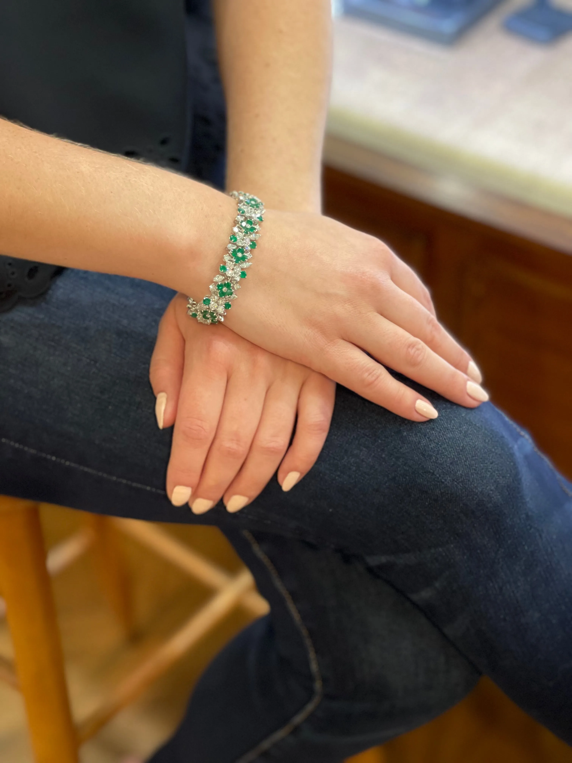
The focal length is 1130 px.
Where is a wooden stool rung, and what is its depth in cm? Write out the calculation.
Location: (167, 655)
Edge pixels: (78, 737), (251, 575)
Span in the image = sqrt((251 - 78)^2 + (737 - 575)^2) = 237 px
True span: about 17.1 cm
Distance = focal length * true span / span in the image = 1130 * 17.1 / 237 = 81.5 cm
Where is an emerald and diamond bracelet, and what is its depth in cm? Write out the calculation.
Location: (231, 261)
Edge pixels: (207, 322), (257, 198)
Span in the image = sqrt((257 - 207)^2 + (322 - 198)^2) = 134 px
True span: about 6.3 cm
Distance = focal length * true span / span in the image = 1130 * 6.3 / 134 = 53.1 cm
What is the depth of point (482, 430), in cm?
54.2
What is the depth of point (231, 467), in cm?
53.2
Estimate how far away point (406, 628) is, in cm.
56.8
